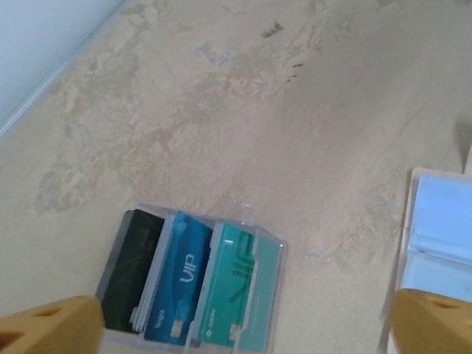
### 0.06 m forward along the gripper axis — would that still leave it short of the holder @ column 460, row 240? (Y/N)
Y

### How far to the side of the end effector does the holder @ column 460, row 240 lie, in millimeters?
right 172

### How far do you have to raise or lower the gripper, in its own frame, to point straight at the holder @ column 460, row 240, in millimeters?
down 73

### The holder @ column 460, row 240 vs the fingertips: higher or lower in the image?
higher

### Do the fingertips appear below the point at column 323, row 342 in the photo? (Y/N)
N

